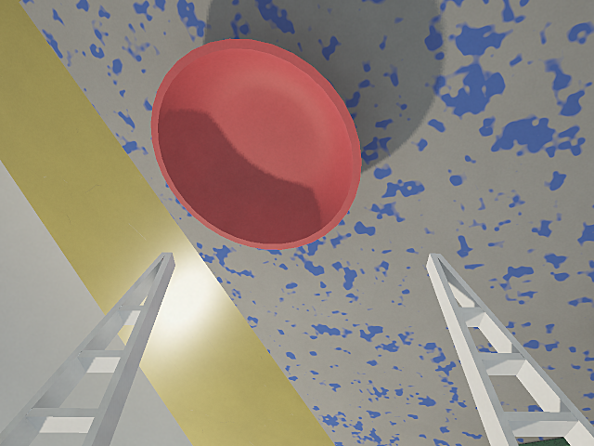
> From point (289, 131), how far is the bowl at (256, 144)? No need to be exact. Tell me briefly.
That's roughly 16 millimeters.
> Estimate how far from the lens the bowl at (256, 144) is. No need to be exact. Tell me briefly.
Approximately 164 millimeters.
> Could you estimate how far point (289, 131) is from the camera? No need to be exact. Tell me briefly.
Roughly 156 millimeters from the viewpoint.
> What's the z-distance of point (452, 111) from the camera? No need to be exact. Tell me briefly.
Its depth is about 140 millimeters.
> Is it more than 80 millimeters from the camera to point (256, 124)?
yep
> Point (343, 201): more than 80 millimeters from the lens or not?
yep
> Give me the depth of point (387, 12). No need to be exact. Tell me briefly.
Estimated at 129 millimeters.
